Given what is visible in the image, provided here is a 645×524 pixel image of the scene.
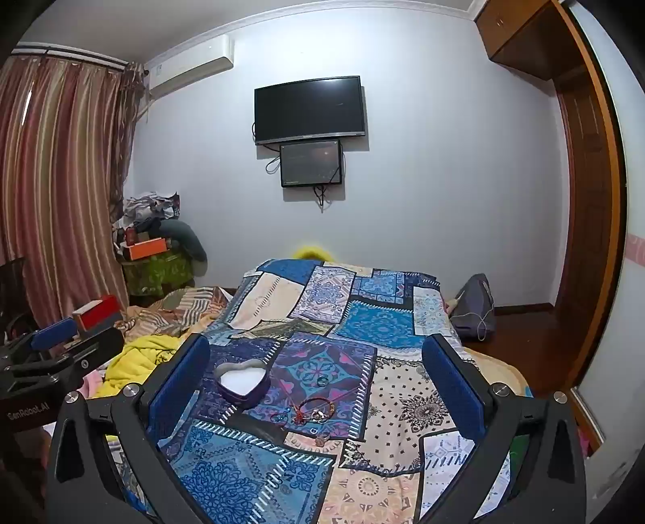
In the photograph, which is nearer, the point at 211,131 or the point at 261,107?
the point at 261,107

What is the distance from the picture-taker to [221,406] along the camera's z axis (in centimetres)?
35.4

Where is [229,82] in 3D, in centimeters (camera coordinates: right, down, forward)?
(-65.3, -142.0, 145.3)

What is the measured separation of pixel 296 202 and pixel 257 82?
3.253ft

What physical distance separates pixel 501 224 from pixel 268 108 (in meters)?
1.813

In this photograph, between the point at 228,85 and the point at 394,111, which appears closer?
the point at 394,111

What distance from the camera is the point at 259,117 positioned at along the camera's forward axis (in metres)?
1.442

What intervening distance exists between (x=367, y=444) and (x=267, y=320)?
531 mm

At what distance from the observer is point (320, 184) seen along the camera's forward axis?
1505 mm

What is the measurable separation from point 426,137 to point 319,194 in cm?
83.0

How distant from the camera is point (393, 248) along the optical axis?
1.610 metres

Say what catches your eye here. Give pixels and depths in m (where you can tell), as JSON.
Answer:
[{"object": "blue patchwork bedspread", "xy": [250, 476], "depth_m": 0.229}, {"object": "small ring", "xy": [323, 381]}]

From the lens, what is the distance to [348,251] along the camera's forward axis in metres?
1.675

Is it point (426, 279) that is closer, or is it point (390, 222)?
point (426, 279)

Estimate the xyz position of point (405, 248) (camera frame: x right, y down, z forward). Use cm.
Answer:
(61.0, -12.3, 159.2)

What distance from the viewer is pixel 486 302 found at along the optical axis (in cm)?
133.9

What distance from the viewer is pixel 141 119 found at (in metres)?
1.644

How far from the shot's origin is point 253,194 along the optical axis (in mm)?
1676
